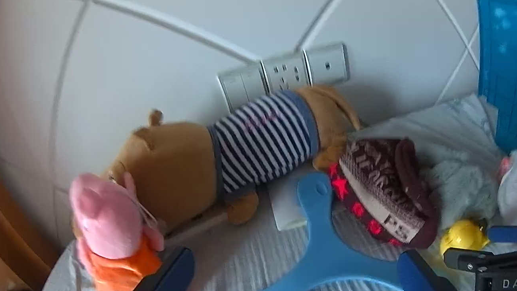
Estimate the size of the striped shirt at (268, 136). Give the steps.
True span ≈ 15.5 cm
Opposite edges: (215, 160), (313, 118)
Span in pixels = sqrt((313 - 215)^2 + (160 - 118)^2) = 107 px
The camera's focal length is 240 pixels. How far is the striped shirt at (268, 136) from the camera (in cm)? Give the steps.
Distance from the camera = focal length * true span / span in pixels = 240 * 15.5 / 107 = 34.8 cm
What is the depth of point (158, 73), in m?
0.364
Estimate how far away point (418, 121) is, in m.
0.497
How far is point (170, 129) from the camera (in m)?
0.311
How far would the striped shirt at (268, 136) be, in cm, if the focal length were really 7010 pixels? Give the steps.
Distance from the camera = focal length * true span / span in pixels = 7010 * 15.5 / 107 = 1015.5 cm
